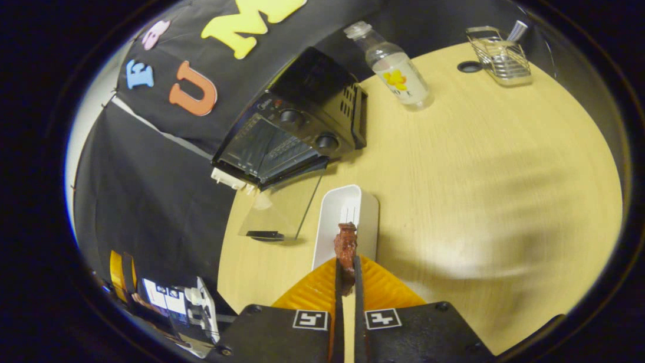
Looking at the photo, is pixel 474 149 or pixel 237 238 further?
pixel 237 238

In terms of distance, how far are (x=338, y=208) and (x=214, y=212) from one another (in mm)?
1058

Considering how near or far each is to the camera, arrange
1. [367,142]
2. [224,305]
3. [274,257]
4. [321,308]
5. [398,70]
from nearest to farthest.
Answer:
1. [321,308]
2. [398,70]
3. [367,142]
4. [274,257]
5. [224,305]

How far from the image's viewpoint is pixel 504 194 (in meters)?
0.13

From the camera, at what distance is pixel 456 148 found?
0.20 meters

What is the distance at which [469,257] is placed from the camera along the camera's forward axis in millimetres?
134

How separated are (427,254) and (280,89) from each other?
0.982ft

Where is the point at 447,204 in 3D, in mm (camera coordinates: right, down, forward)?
(143, 30, 182)

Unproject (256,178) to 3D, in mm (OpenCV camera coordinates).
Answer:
(-192, -10, 528)

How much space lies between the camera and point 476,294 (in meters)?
0.10

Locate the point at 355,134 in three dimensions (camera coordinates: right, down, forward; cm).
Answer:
(5.4, -9.0, 31.1)

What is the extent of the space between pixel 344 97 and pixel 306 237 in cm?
31.0

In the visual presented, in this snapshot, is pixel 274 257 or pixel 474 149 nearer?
pixel 474 149

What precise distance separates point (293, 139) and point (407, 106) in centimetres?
30.6

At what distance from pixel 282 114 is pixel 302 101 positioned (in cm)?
3.6

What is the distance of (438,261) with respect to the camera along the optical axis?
0.16 metres

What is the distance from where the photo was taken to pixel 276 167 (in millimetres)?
490

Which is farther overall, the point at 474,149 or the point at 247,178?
the point at 247,178

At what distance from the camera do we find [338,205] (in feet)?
0.92

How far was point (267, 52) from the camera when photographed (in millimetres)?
465

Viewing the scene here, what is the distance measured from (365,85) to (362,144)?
0.27 meters

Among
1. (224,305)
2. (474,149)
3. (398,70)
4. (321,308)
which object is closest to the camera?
(321,308)

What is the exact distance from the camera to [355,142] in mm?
320
